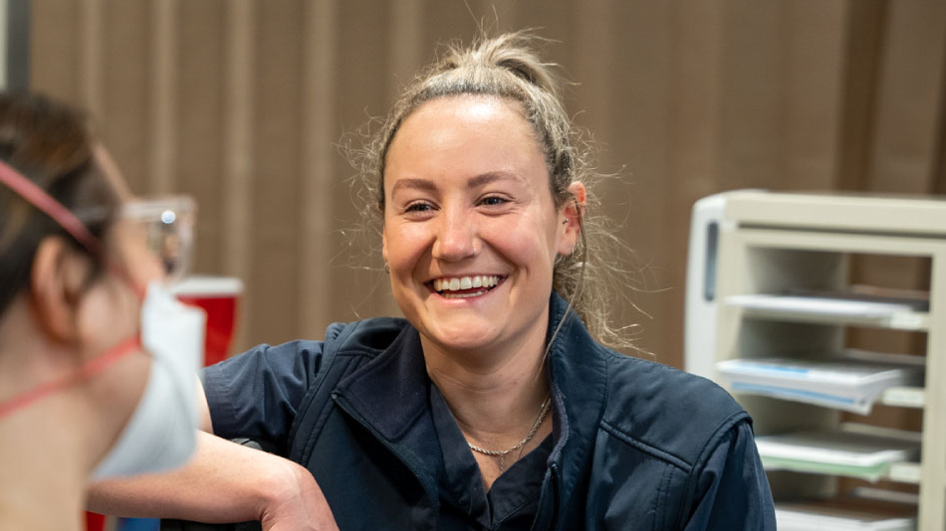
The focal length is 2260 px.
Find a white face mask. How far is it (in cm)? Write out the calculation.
Location: (161, 392)
Edges: (142, 473), (181, 303)
Span in the image = sqrt((181 - 142)^2 + (473 - 303)^2) = 174 px
Actual span ≈ 10.4 cm
Depth = focal length * actual span / span in the image = 2260 * 10.4 / 174 = 135.1 cm
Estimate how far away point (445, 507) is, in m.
1.858
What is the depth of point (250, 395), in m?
1.890
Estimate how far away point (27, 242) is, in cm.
122.6
